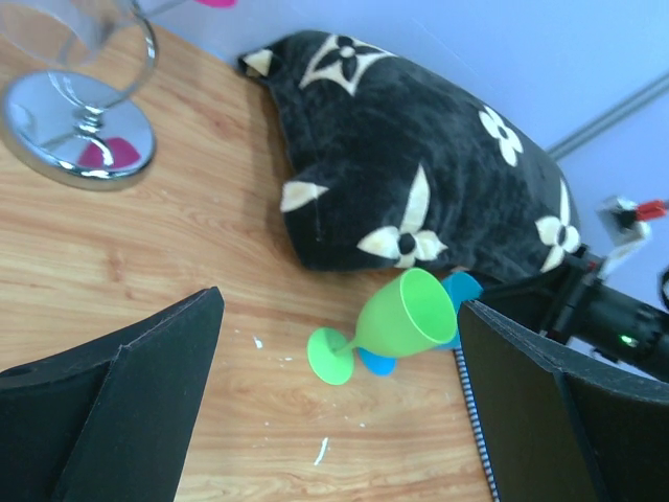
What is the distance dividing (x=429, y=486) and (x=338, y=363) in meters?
0.199

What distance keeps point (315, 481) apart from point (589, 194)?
2.750ft

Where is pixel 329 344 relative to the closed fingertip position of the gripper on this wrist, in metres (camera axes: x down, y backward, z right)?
(0.097, -0.377, -0.014)

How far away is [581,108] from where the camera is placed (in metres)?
0.880

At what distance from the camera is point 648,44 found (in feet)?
2.502

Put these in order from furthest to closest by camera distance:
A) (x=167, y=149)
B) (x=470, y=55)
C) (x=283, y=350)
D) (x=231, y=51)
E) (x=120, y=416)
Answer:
(x=470, y=55) → (x=231, y=51) → (x=167, y=149) → (x=283, y=350) → (x=120, y=416)

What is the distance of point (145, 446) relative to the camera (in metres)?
0.095

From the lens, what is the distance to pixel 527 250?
0.673 m

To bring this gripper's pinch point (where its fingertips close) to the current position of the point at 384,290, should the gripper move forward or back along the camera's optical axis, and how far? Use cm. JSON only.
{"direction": "forward", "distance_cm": 28.0}

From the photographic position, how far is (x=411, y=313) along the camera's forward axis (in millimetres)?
467

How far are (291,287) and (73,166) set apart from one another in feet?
0.895

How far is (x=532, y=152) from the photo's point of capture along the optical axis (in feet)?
2.229

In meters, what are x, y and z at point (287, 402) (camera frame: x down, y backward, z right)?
(0.163, -0.450, -0.059)

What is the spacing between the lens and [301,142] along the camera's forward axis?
0.555m

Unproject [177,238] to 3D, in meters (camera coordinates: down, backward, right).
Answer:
(-0.018, -0.458, -0.184)

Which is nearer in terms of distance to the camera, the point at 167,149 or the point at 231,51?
the point at 167,149

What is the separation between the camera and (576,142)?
36.84 inches

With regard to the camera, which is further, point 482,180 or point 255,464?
point 482,180

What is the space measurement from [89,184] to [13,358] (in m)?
0.181

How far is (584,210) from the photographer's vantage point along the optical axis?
900 mm

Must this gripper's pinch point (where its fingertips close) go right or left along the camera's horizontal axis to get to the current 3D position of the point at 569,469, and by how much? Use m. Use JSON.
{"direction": "right", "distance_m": 0.044}

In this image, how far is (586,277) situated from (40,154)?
513 millimetres

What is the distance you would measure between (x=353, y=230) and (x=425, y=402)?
29.0 cm

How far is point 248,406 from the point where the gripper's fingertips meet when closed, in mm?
317

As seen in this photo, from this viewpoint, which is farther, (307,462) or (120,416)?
(307,462)

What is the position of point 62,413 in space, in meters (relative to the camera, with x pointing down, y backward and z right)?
(0.026, -0.066, -0.046)

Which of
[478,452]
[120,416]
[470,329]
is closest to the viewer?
[120,416]
